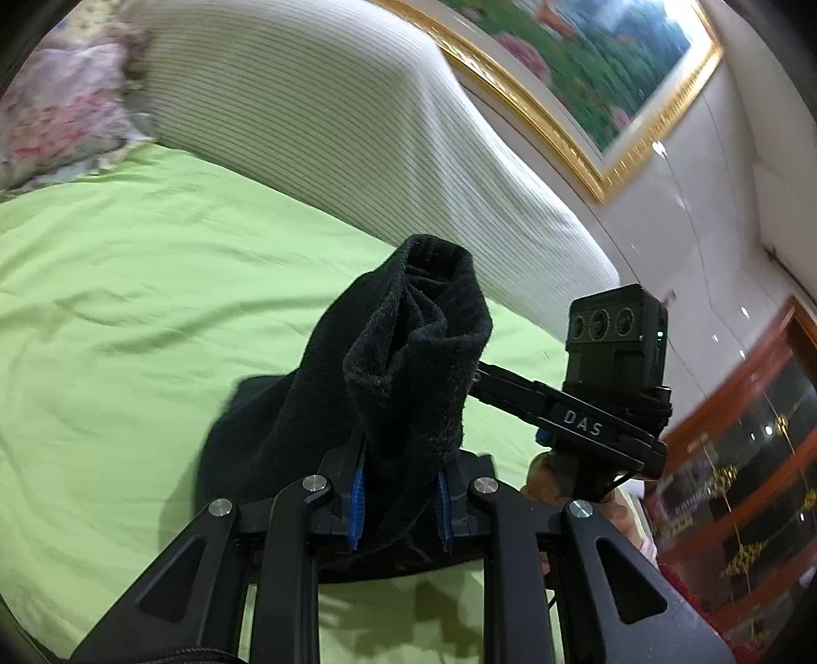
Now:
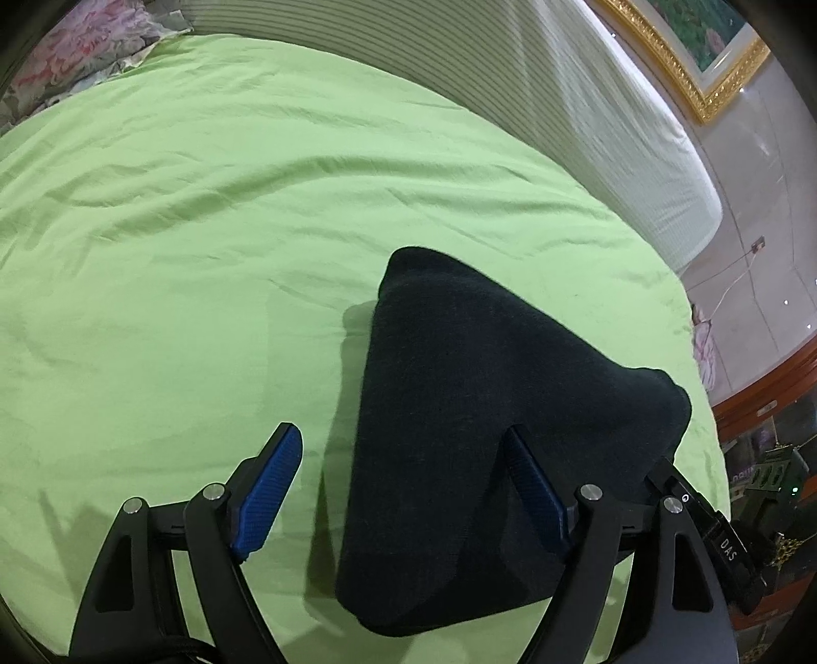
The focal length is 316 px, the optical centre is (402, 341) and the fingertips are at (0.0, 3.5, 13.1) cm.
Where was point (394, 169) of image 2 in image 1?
[297, 304]
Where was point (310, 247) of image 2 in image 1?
[237, 371]
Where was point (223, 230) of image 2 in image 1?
[182, 358]
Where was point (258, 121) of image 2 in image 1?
[204, 264]
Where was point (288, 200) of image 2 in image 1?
[223, 336]
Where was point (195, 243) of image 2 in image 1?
[166, 365]
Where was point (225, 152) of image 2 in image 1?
[181, 291]
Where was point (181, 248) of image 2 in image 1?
[158, 368]
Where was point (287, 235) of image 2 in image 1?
[222, 363]
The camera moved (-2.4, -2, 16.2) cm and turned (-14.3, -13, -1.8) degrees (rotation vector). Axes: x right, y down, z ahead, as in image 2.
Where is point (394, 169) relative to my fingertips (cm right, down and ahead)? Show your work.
Match in image 1: (297, 304)
Lens distortion: too large to triangulate
Estimated depth ≈ 24.3 cm
Right of the camera ≈ -0.7 cm
Down from the camera ≈ -14.8 cm
Offset = (right, down, depth) − fingertips = (-0.7, -14.8, 24.3) − (0.0, 3.5, 13.1) = (-0.7, -18.3, 11.2) cm
Between the fingers? no
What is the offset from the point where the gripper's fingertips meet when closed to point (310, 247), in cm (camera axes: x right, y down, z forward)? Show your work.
Match in image 1: (237, 371)
Lens distortion: too large to triangulate
Estimated depth ≈ 17.1 cm
Right of the camera ≈ -5.3 cm
Down from the camera ≈ -5.4 cm
Offset = (right, down, depth) − fingertips = (-5.3, -5.4, 17.1) − (0.0, 3.5, 13.1) = (-5.3, -8.9, 4.0) cm
Between the fingers? no
